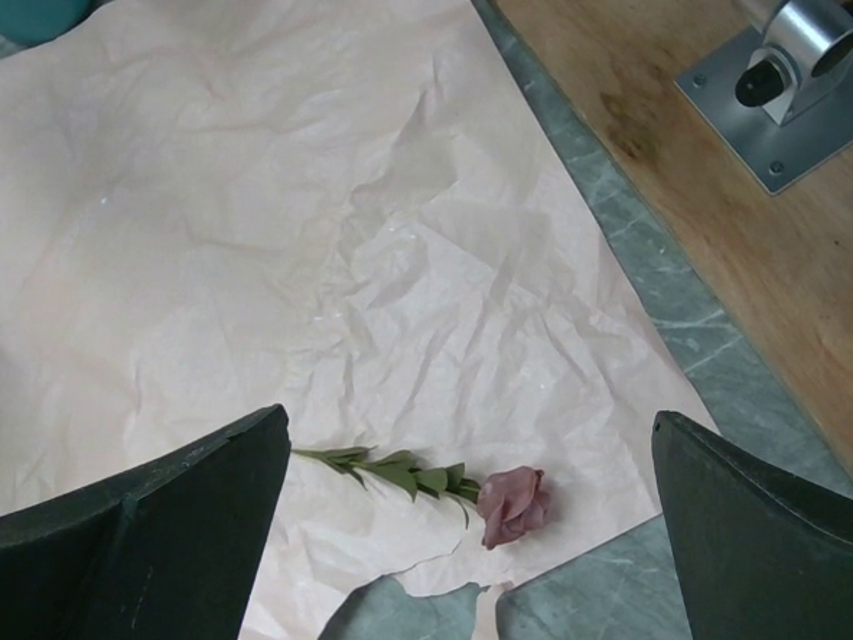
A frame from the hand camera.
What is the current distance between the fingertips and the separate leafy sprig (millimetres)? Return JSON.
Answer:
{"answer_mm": 253}
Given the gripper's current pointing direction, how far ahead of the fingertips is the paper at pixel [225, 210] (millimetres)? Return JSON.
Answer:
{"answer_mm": 290}
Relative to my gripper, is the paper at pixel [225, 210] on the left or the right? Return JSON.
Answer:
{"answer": "left"}
